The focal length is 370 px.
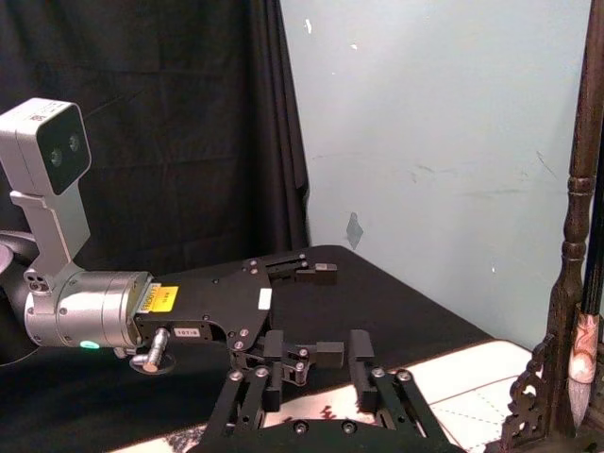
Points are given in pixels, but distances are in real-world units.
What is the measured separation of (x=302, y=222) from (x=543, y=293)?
54.5cm

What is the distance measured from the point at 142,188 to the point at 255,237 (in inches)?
10.92

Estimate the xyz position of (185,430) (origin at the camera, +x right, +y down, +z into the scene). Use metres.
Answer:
(-0.101, 0.174, 0.314)

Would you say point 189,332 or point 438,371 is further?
point 438,371

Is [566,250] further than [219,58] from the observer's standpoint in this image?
No

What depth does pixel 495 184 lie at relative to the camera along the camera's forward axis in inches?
15.59

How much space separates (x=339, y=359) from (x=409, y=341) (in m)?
0.189

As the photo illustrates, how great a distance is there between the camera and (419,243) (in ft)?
1.742

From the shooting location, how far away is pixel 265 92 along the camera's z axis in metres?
0.760

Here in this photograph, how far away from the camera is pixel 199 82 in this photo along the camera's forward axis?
75.0 centimetres

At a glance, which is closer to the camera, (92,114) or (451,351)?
(451,351)

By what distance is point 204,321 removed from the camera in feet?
0.838

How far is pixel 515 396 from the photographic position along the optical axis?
249mm

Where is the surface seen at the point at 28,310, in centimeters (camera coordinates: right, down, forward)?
(-19.0, 5.7, 25.4)

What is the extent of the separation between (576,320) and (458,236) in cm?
24.4

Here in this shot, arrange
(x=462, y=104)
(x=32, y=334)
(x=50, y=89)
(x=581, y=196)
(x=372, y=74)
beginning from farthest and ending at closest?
1. (x=50, y=89)
2. (x=372, y=74)
3. (x=462, y=104)
4. (x=32, y=334)
5. (x=581, y=196)

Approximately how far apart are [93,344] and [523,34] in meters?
0.450

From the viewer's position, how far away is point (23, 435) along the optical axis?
0.335 m

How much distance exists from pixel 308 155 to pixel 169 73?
1.056 ft

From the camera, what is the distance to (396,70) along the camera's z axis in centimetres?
50.2

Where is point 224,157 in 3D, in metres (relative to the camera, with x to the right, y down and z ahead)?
(-0.173, -0.155, 0.812)

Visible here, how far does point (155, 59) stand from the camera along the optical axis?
0.702 meters

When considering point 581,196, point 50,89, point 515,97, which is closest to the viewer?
point 581,196
